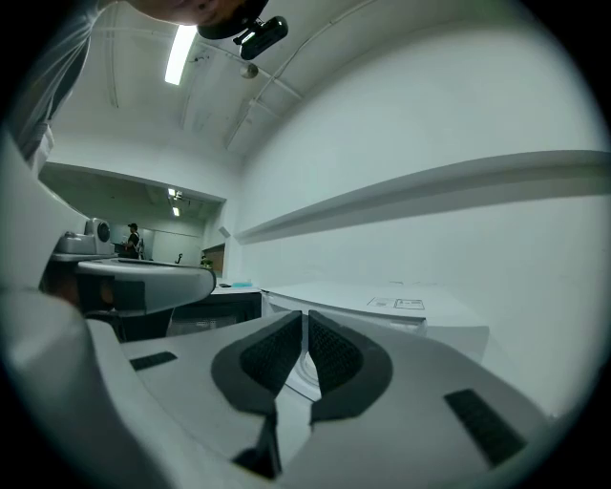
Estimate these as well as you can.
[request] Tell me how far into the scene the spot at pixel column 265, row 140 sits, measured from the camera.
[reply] 160.9 centimetres
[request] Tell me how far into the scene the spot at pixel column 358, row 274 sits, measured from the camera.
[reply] 73.3 centimetres
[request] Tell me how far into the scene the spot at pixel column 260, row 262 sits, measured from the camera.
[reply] 151.3 centimetres
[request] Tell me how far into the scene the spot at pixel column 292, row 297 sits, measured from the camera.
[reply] 25.9 centimetres
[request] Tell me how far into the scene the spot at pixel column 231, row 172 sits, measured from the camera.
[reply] 206.0 centimetres
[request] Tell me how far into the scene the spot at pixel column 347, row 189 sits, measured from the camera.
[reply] 69.3 centimetres
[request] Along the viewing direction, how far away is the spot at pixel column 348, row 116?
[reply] 71.9 centimetres
